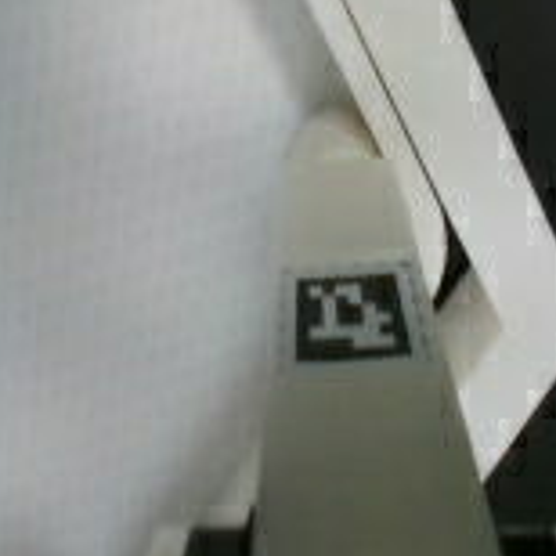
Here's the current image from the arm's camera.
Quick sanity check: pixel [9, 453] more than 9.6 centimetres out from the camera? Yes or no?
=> yes
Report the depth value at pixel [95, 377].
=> approximately 19.9 centimetres
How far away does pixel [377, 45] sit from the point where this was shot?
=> approximately 15.0 centimetres
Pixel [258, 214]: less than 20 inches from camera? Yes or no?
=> yes
